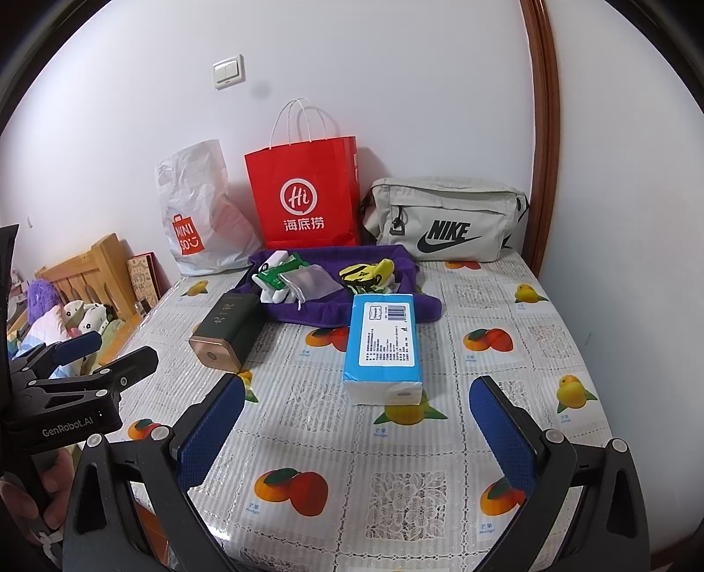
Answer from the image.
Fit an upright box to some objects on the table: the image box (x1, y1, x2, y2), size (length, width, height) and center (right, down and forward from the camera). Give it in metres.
blue and white box: [343, 294, 422, 405]; [0.147, 0.089, 0.061]; [0.043, 0.084, 0.350] m

